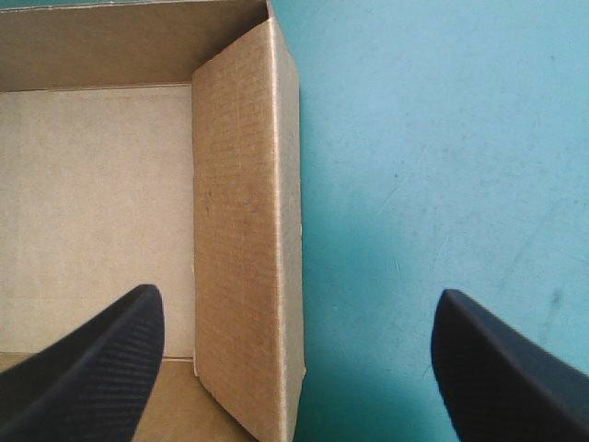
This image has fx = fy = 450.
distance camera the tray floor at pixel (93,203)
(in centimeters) 30.7
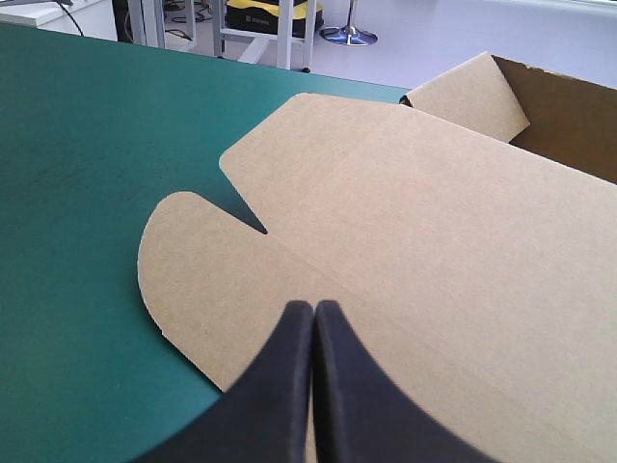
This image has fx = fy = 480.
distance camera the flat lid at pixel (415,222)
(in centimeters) 35.3
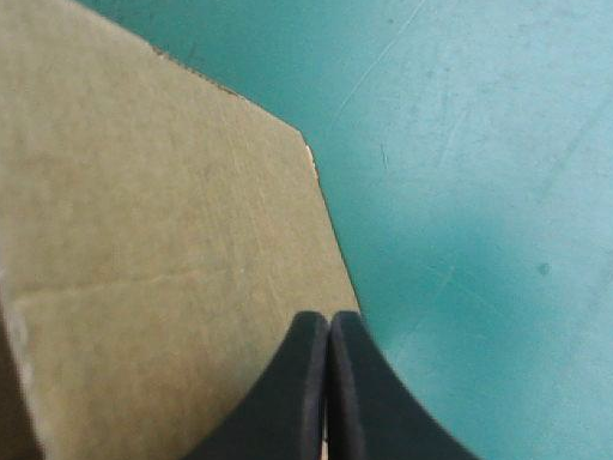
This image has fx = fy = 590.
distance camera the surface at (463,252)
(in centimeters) 23.4
